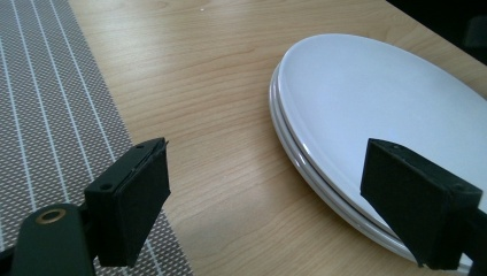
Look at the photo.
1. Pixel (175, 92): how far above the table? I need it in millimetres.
0 millimetres.
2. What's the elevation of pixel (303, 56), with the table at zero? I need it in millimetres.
28 millimetres.
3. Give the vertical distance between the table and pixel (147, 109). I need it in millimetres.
0 millimetres.
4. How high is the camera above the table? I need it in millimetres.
132 millimetres.
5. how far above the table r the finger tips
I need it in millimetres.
43 millimetres.
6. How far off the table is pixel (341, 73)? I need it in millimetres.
18 millimetres.
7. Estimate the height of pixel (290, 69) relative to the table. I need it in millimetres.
27 millimetres.
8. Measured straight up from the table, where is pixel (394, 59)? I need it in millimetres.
26 millimetres.
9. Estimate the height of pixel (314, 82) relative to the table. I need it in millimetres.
18 millimetres.
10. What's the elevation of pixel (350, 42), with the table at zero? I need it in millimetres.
30 millimetres.
